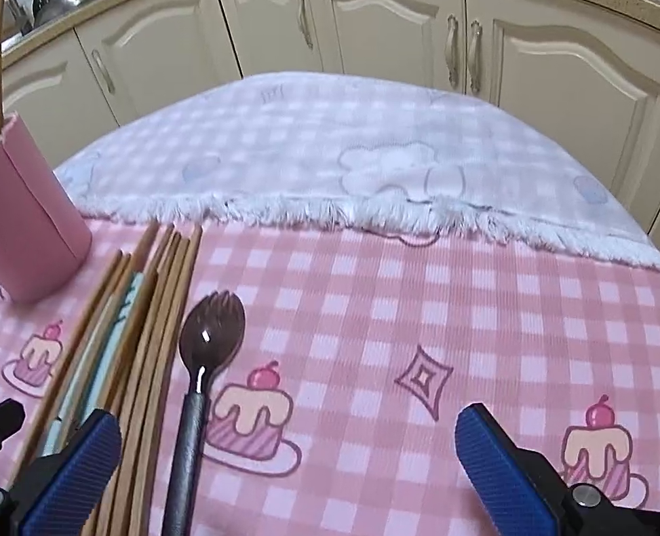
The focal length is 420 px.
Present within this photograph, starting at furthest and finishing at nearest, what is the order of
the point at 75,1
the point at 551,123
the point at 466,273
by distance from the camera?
the point at 75,1, the point at 551,123, the point at 466,273

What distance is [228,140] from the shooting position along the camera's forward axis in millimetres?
319

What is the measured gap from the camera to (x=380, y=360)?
0.597 feet

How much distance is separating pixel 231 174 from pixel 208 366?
0.488 feet

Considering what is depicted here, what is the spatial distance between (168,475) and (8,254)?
0.568 feet

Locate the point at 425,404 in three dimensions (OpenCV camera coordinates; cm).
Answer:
(4.1, 5.6, 16.5)

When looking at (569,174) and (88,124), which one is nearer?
(569,174)

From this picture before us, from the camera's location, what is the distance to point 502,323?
185mm

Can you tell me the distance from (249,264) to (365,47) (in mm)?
760

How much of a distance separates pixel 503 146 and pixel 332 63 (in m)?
0.774

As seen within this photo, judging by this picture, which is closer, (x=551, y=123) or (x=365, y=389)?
(x=365, y=389)

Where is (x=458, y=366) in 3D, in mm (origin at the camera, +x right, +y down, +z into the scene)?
(57, 42, 175)

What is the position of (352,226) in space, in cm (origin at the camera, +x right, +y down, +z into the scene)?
(1.3, -2.3, 23.5)

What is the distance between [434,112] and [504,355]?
0.669 ft

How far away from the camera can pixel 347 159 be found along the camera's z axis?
276 mm

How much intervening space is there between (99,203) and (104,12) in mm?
927

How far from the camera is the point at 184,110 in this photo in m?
0.372

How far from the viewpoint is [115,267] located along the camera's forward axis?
0.795 feet

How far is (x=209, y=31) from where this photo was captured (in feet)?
3.556

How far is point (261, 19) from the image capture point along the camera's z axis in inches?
38.54

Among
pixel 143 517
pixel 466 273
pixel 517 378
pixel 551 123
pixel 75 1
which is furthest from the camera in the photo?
pixel 75 1

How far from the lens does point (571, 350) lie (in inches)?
6.69

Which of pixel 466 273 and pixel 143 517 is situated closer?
pixel 143 517
